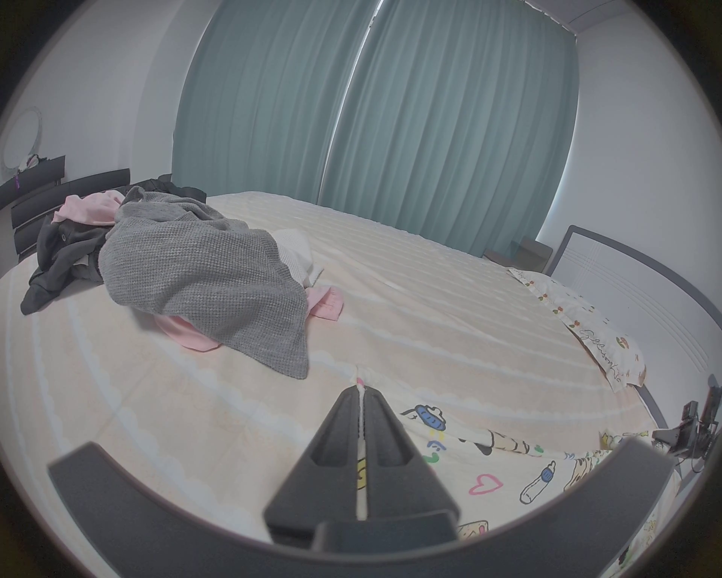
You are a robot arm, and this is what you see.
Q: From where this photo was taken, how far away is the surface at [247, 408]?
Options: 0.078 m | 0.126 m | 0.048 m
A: 0.126 m
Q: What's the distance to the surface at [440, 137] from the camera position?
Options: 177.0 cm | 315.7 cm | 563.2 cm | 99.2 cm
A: 99.2 cm
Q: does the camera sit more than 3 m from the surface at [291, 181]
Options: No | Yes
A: No
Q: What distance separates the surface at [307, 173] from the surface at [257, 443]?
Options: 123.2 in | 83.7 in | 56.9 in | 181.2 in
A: 56.9 in
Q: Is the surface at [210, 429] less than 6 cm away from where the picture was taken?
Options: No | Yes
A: No
